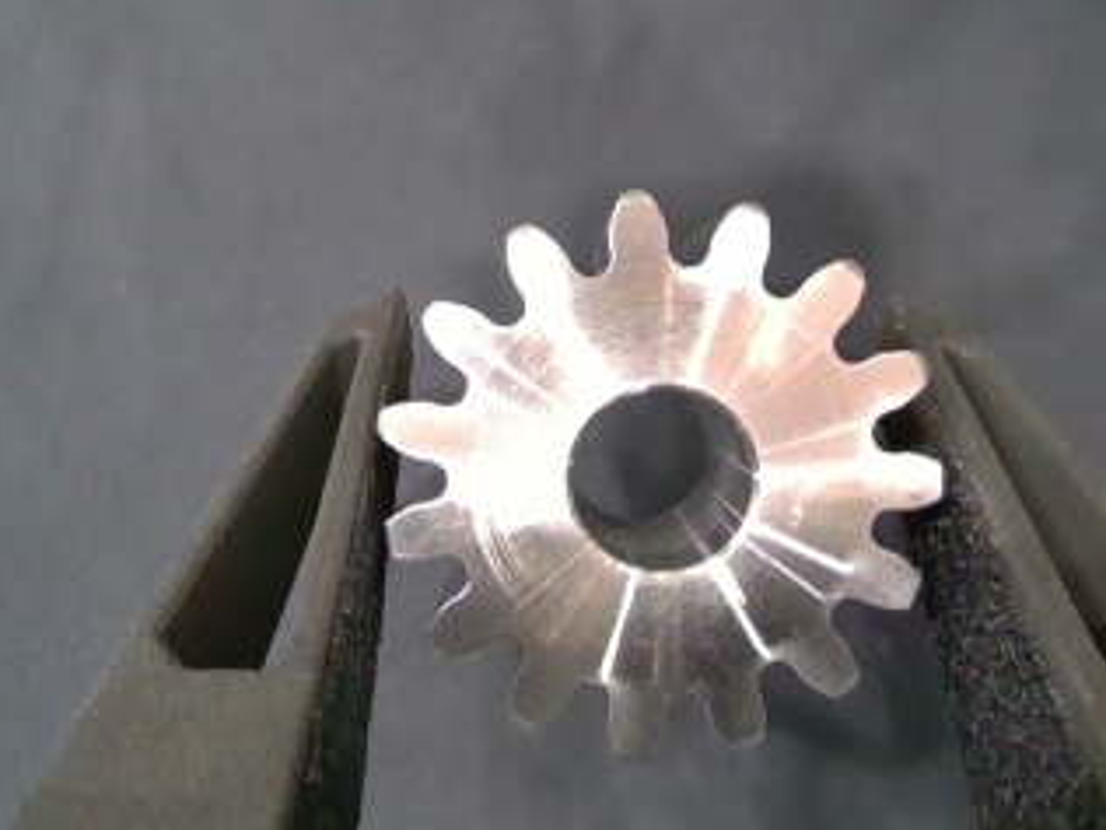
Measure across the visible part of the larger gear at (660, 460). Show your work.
Physical size ~ 4.2 cm
Opposite edges: (633, 193), (683, 688)
Size in pixels = sqrt((683 - 633)**2 + (688 - 193)**2) = 498 px
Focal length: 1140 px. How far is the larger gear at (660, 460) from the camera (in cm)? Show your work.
Depth = focal length * physical size / size in pixels = 1140 * 4.2 / 498 = 9.6 cm
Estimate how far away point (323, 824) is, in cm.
7.4
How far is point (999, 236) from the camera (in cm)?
16.0
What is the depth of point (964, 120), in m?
0.16
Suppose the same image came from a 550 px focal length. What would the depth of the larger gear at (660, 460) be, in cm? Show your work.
Depth = focal length * physical size / size in pixels = 550 * 4.2 / 498 = 4.6 cm
